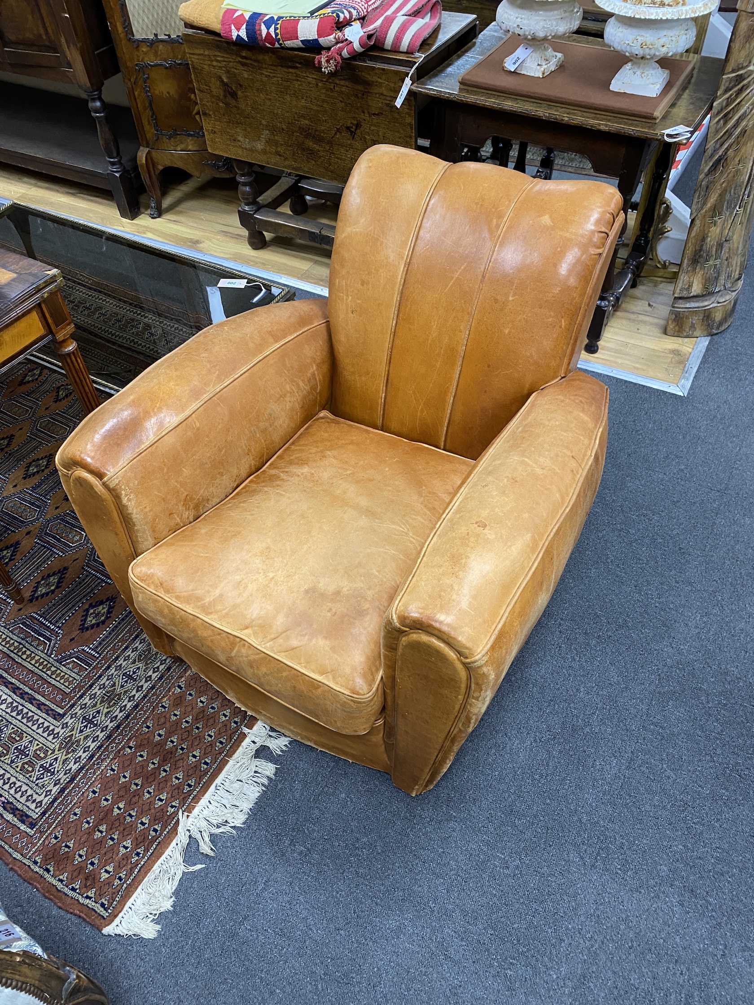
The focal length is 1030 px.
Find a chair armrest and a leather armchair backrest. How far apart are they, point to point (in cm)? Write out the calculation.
Chair armrest: pixel (488, 573), depth: about 159.1 cm
Leather armchair backrest: pixel (458, 294), depth: about 195.1 cm
Offset in the image plane: about 50.6 cm
Depth offset = 195.1 - 159.1 = 36.0 cm
Distance = sqrt(offset in the image plane^2 + depth offset^2) = sqrt(50.6^2 + 36.0^2) = 62.1 cm
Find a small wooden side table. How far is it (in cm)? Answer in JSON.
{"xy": [571, 136], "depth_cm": 254.8}
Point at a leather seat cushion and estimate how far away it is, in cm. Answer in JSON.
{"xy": [304, 566], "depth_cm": 184.5}
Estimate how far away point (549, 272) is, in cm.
185.4
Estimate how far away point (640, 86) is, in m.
2.478
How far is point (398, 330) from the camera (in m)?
2.041
